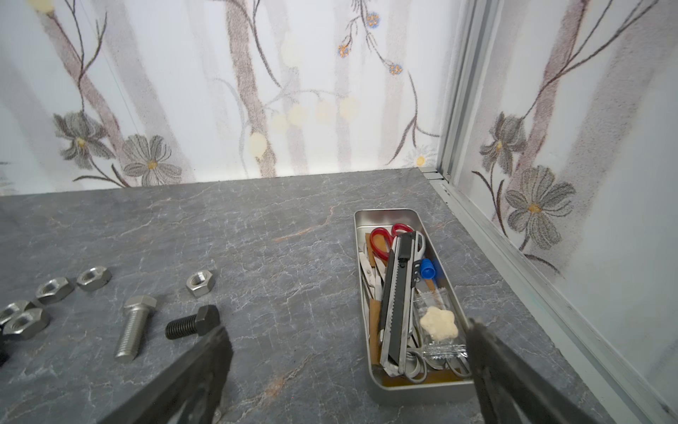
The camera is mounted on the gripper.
**Question:** If the black screw @ (203,321) and the silver nut @ (95,277) are sorted by x with reverse=True, which ends up last, the silver nut @ (95,277) or the black screw @ (203,321)?
**Answer:** the silver nut

**Question:** If the image were flipped horizontally, which would be further left, the black screw @ (203,321) or the silver nut @ (95,277)?
**Answer:** the black screw

